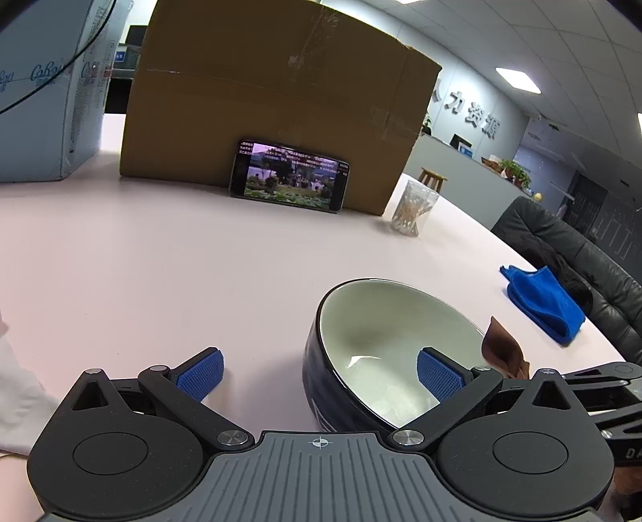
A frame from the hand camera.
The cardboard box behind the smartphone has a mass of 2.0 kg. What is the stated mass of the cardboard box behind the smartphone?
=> The stated mass of the cardboard box is 2.0 kg.
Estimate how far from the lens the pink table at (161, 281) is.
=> It's about 19.5 cm away.
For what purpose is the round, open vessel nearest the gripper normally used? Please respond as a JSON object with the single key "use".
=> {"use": "holding or serving food"}
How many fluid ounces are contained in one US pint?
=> One US pint contains 16 US fluid ounces.
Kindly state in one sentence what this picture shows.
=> The picture shows a robotic gripper at work over a pale table in an indoor space, with several everyday items placed around it.
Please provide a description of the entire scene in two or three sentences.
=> A two-jawed gripper with blue textured pads is positioned at a bowl on a pale tabletop. Further back, a smartphone with its screen lit leans against a brown cardboard box, near a clear glass and a blue cloth. The background shows an indoor space with a counter, a black seat, plants and ceiling lights.
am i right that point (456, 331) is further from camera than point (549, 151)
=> No
